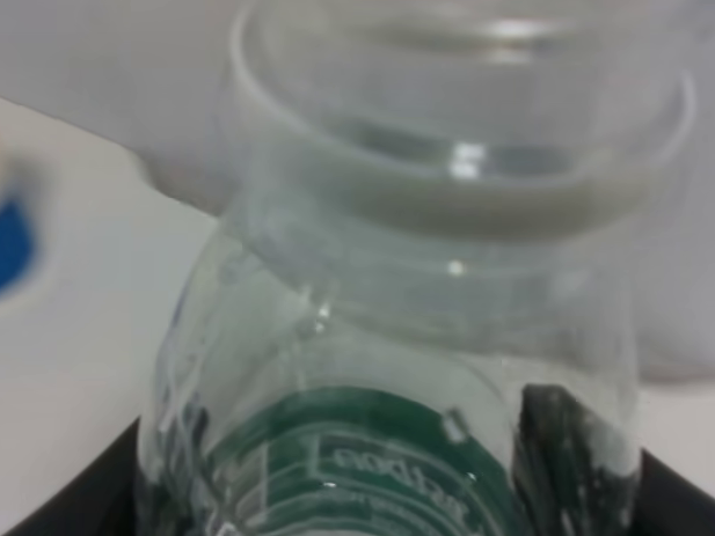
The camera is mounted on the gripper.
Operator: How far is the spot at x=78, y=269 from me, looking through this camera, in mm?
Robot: 366 mm
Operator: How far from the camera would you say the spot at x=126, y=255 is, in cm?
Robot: 37.0 cm
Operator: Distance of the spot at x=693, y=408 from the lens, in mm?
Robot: 294 mm
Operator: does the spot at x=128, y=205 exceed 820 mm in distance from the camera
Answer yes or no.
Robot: No
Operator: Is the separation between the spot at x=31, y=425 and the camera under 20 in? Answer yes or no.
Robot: Yes
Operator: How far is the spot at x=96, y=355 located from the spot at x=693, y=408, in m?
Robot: 0.262 m
